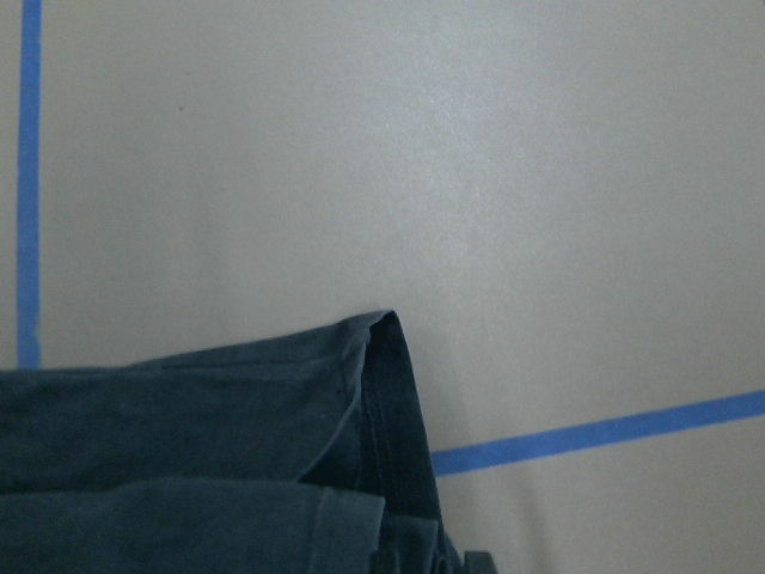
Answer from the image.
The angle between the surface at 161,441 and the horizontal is 6°.
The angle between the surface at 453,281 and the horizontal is 0°.
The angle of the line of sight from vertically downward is 17°.
